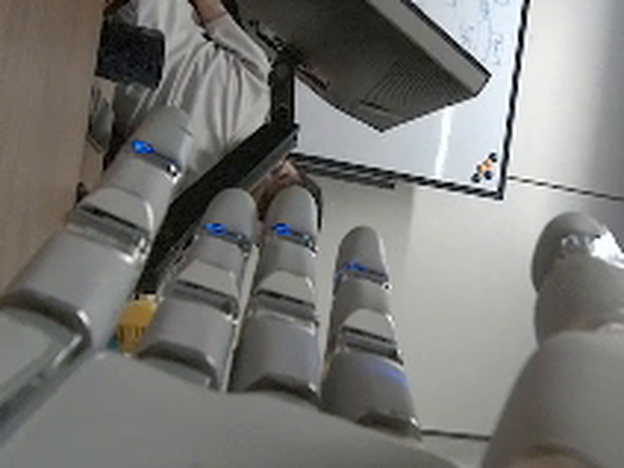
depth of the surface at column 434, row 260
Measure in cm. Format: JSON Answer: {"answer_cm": 222.7}
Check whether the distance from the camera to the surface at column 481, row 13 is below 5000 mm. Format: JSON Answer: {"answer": true}
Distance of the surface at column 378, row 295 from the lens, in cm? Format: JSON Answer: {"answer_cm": 15.2}
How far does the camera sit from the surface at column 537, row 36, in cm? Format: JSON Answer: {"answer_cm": 229.5}
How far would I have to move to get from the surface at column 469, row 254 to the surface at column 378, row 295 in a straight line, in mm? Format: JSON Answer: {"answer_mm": 2159}
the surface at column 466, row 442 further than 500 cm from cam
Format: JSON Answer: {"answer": false}
